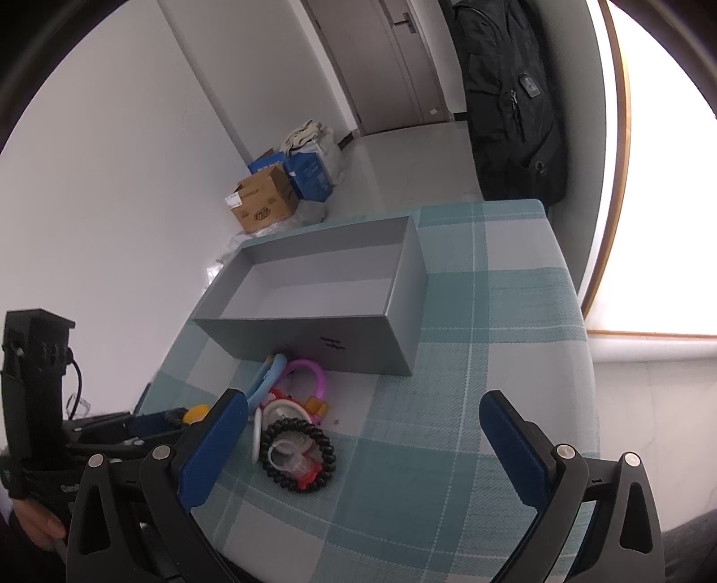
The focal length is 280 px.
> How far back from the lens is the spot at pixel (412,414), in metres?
About 0.159m.
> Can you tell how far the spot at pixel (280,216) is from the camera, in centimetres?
Looks like 112.5cm.
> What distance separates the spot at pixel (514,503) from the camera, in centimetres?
Depth: 10.2cm.
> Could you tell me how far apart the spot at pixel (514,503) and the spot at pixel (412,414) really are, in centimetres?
approx 8.3cm
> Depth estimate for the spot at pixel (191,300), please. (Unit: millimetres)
Depth: 1001mm.
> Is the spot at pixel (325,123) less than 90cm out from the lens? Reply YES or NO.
NO
